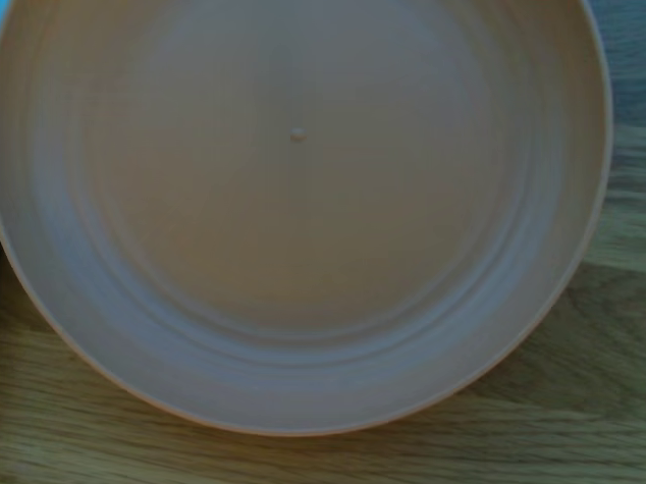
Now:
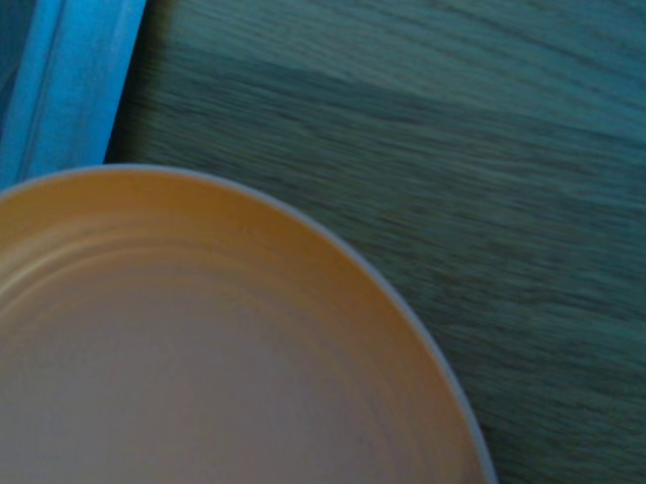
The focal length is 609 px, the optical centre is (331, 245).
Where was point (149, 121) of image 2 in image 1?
out of view
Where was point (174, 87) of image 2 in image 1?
out of view
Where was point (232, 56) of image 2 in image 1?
out of view
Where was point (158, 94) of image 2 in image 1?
out of view
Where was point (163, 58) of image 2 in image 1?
out of view
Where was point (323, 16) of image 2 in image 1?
out of view
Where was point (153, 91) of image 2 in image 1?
out of view
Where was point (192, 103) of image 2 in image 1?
out of view
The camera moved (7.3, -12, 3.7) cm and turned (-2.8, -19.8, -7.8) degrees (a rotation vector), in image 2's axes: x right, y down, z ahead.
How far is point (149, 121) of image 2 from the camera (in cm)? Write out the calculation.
Same point in image 1: out of view, so can't triangulate
Depth ≈ 19.4 cm
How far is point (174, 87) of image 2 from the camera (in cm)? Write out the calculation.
Same point in image 1: out of view, so can't triangulate
Depth ≈ 19.2 cm
